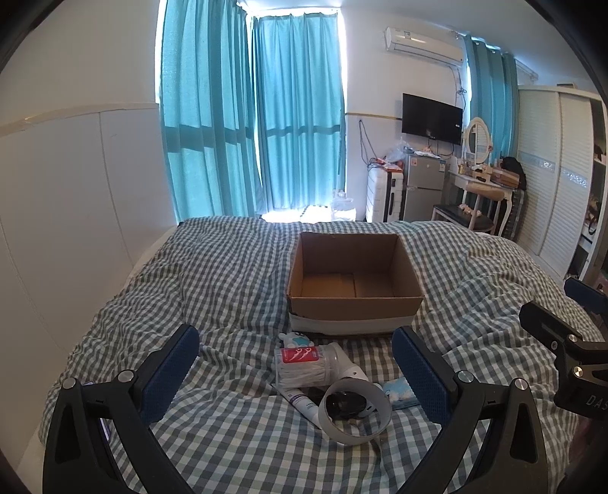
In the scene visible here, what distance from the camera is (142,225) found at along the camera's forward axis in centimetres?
72.7

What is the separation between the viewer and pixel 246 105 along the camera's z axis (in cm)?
180.4

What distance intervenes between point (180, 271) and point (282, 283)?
0.286 metres

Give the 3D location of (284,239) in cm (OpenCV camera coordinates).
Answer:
(-3.2, -6.1, 69.6)

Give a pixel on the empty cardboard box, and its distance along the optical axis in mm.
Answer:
(355, 283), 510 mm

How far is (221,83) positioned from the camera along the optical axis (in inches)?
48.61

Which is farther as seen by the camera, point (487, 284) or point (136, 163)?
point (136, 163)

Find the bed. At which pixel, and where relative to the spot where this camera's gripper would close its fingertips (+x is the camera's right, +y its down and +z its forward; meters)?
[198,274], offset (-0.237, -0.001, 0.412)

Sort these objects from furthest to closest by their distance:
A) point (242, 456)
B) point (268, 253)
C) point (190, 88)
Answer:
point (190, 88), point (268, 253), point (242, 456)

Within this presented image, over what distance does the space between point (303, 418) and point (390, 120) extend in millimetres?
2514

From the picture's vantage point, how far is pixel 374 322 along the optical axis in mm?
359

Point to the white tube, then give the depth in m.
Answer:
(300, 403), 0.264 m

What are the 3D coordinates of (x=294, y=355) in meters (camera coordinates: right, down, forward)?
(0.000, 0.130, 0.302)

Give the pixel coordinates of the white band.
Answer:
(355, 410)

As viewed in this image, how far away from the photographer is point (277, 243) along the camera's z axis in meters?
0.689

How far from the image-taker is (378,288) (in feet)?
1.612

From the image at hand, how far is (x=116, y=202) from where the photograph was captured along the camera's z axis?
0.582m

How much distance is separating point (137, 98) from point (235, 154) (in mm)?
1142

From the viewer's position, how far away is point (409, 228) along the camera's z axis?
0.641 metres

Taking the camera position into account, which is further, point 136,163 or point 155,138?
point 155,138

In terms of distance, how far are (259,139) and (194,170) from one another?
4.225 ft
